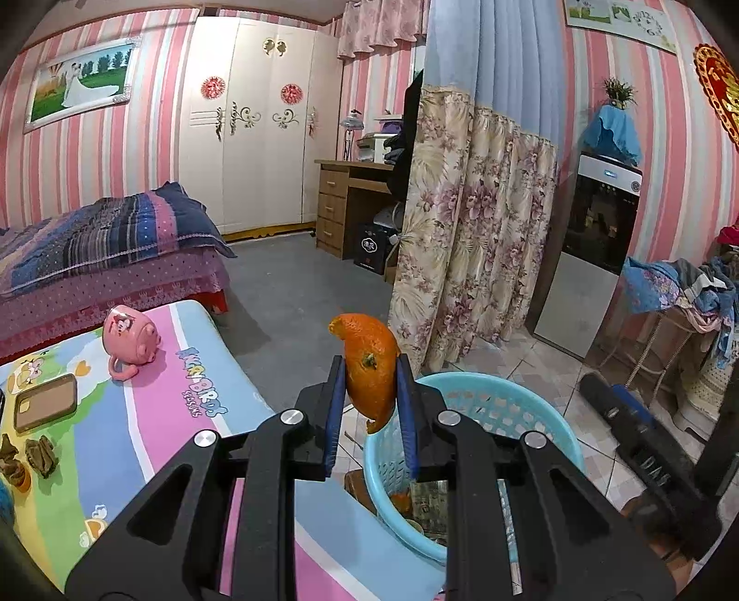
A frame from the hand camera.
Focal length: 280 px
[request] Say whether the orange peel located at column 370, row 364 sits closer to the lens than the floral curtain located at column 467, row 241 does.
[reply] Yes
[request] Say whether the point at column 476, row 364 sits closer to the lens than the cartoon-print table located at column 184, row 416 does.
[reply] No
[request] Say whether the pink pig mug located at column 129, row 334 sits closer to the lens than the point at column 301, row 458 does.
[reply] No
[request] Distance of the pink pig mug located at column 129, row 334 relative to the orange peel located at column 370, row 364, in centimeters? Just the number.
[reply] 36
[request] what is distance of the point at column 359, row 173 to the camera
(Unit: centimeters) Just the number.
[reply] 192
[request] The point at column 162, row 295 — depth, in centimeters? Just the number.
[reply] 90
